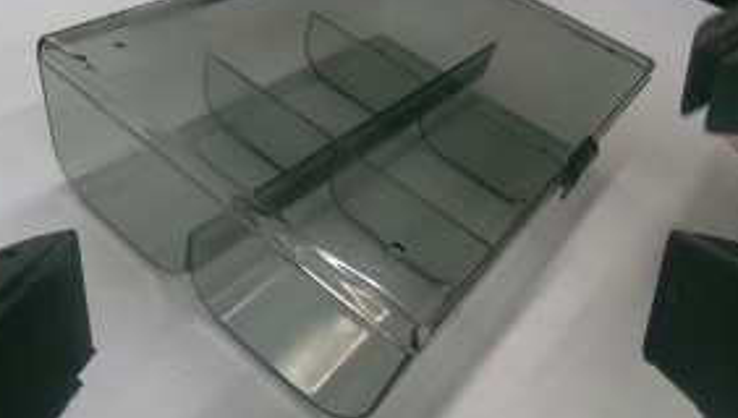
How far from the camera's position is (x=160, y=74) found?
0.183 metres

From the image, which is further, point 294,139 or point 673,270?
point 294,139

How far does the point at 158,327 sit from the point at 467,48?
7.54 inches

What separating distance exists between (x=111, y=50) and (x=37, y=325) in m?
0.112

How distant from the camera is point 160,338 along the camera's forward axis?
145 mm

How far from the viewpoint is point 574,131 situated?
0.255 metres

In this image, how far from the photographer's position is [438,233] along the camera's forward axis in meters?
0.203

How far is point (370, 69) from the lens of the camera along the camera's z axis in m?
0.268

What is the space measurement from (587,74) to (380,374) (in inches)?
6.89

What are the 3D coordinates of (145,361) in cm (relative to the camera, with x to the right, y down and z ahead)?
(-5.8, 3.9, 13.9)

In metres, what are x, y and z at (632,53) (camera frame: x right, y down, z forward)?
(0.102, -0.060, 0.238)

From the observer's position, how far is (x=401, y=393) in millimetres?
155

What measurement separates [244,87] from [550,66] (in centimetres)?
13.0

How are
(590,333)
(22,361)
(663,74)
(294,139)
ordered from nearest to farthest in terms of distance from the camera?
(22,361) < (590,333) < (294,139) < (663,74)

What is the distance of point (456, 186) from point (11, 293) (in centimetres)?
17.5

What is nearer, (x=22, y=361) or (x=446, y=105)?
(x=22, y=361)

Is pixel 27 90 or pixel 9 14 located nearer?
pixel 27 90

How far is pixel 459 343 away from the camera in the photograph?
0.173 m

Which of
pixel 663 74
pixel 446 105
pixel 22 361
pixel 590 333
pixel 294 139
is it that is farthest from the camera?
pixel 663 74

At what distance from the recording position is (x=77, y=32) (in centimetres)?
15.0

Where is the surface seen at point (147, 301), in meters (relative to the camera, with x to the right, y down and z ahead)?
(-0.062, 0.026, 0.152)

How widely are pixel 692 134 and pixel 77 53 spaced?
0.296m

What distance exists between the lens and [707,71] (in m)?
0.163
